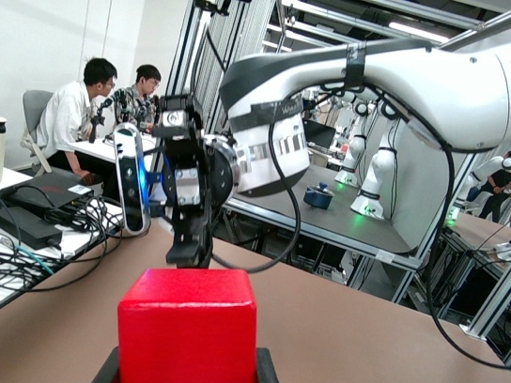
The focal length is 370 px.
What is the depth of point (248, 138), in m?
0.457
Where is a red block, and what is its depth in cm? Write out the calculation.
Position in the image: (186, 319)
Edge pixels: (119, 347), (255, 347)
Span in the image = 255 - 119 = 136 px
True span ≈ 4.8 cm
Distance = focal length * true span / span in the image = 370 * 4.8 / 136 = 13.1 cm
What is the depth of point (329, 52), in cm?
43.0
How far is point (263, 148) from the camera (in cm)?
45.5
